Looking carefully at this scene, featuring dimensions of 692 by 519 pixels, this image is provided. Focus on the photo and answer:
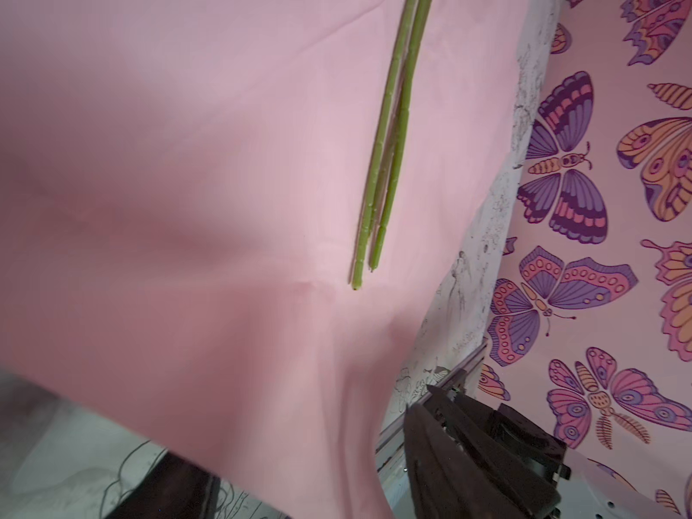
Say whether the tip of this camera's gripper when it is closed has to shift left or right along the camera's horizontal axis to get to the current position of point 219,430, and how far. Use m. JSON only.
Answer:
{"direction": "left", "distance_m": 0.026}

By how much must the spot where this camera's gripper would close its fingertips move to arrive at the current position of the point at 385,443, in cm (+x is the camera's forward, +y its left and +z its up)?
(23.4, -5.2, -13.8)

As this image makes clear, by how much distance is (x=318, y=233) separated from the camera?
0.162 m

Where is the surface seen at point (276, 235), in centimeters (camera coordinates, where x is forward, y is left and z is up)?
(13.6, 3.4, 1.1)

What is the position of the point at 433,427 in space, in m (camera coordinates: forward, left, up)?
(0.082, -0.023, -0.042)

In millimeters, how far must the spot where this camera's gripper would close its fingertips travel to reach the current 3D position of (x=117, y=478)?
81

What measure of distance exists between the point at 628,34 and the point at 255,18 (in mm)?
818

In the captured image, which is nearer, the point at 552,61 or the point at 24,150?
the point at 24,150

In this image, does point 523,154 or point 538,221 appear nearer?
point 523,154

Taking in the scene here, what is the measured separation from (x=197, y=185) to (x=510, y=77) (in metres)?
0.485

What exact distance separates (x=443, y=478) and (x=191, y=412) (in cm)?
10.3

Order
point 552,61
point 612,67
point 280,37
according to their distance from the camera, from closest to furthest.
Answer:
point 280,37, point 612,67, point 552,61

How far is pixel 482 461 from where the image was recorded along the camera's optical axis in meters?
0.197

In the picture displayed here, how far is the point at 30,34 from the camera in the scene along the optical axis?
0.062 meters

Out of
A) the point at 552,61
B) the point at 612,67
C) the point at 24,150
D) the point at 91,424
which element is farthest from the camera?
the point at 552,61

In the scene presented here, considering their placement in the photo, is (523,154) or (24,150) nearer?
(24,150)

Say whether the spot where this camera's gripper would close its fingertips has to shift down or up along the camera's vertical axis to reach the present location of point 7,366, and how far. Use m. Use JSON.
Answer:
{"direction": "up", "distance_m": 0.021}

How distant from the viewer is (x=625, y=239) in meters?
0.612

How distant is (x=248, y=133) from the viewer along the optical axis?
11.3 cm

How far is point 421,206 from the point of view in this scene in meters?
0.265

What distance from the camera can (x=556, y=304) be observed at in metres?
0.670

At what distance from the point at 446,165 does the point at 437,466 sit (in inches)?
10.46

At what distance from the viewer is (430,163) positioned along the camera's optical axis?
0.262 metres

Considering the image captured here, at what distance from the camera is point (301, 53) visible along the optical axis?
125mm

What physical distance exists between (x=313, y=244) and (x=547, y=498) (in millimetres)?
190

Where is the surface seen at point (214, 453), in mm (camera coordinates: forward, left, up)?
(80, 37, -51)

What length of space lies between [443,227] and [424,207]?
0.215ft
